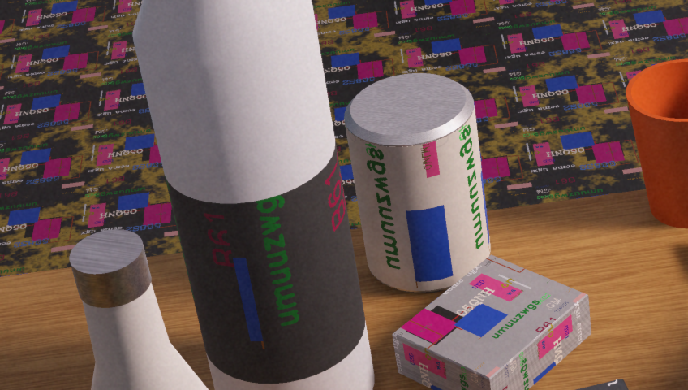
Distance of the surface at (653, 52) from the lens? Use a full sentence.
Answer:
The distance between the camera and the surface at (653, 52) comes out to 266.6 centimetres.
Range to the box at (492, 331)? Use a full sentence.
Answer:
In camera coordinates, the box at (492, 331) has a depth of 96.5 centimetres.
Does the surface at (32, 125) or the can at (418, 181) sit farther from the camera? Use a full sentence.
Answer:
Ranking the surface at (32, 125) and the can at (418, 181) by depth, the farther comes out as the surface at (32, 125).
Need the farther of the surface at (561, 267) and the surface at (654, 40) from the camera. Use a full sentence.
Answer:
In terms of distance to the camera, between the surface at (561, 267) and the surface at (654, 40) the larger belongs to the surface at (654, 40).
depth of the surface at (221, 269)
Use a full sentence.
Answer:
The range from the camera to the surface at (221, 269) is 90.0 centimetres.
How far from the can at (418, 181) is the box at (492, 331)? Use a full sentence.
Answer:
The 3D distance between the box at (492, 331) and the can at (418, 181) comes to 9.6 centimetres.
